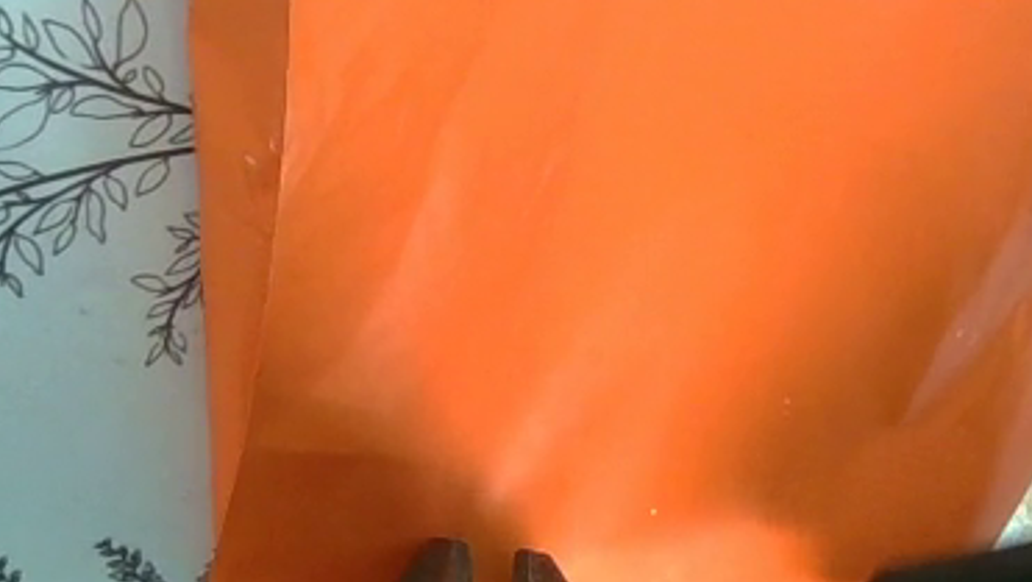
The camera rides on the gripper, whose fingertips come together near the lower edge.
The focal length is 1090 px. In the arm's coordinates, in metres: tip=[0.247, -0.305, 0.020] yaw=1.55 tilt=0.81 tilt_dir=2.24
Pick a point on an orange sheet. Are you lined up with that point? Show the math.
Orange sheet: pixel (707, 146)
Where the gripper would land, going straight down: (475, 557)
Offset right in the image ≈ 0.038 m
Offset up in the image ≈ 0.053 m
Image right, in the arm's axes = (cos(yaw), sin(yaw)) = (cos(1.55), sin(1.55)) = (0.021, 1.000)
Image up, in the arm's axes = (-sin(yaw), cos(yaw)) = (-1.000, 0.021)
Move = offset right * image right + offset up * image up = 0.038 * (0.021, 1.000) + 0.053 * (-1.000, 0.021) = (-0.052, 0.039) m
Goal = tip + move = (0.247, -0.305) + (-0.052, 0.039) = (0.195, -0.266) m
Length of the move = sqrt((-0.052)^2 + 0.039^2) = 0.065 m
Lined up (within 0.02 m)? 0.065 >= 0.02, so no
